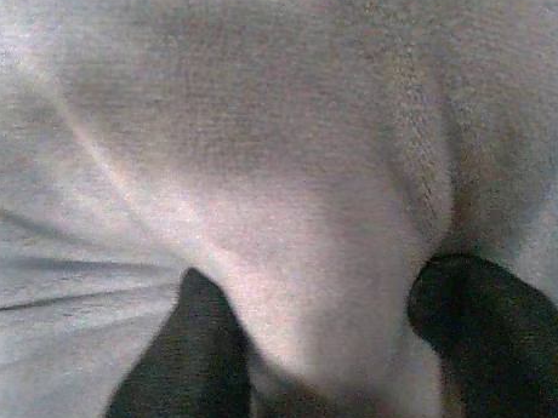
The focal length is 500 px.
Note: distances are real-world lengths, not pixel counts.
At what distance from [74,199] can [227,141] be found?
3.0cm

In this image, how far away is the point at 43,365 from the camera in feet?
0.341

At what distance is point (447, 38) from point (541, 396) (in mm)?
50

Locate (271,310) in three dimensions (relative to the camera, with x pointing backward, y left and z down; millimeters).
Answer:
(-75, 1, 16)

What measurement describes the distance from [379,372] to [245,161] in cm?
4.5

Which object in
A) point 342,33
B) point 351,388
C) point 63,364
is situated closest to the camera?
point 342,33

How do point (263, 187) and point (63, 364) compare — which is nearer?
point (263, 187)

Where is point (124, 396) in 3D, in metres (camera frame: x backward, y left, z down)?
(-0.064, 0.020, 0.024)

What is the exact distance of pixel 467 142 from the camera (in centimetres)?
7.7

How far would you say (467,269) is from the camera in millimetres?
81

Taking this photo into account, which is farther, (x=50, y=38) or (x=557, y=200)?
(x=557, y=200)

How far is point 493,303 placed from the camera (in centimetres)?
7.4

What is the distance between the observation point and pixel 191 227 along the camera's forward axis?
0.072 metres

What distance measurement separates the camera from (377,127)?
6.9 centimetres

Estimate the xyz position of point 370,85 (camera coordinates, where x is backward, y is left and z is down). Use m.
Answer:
(-0.066, -0.012, -0.016)

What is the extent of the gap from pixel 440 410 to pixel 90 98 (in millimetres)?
88

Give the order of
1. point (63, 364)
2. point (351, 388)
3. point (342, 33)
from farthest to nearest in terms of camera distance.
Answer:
point (63, 364) → point (351, 388) → point (342, 33)

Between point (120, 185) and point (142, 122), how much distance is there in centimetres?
1.2

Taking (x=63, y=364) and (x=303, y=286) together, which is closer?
(x=303, y=286)

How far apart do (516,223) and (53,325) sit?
9.4cm

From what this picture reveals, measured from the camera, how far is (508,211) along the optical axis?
0.285 feet

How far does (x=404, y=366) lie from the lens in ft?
0.288

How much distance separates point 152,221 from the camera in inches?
3.02
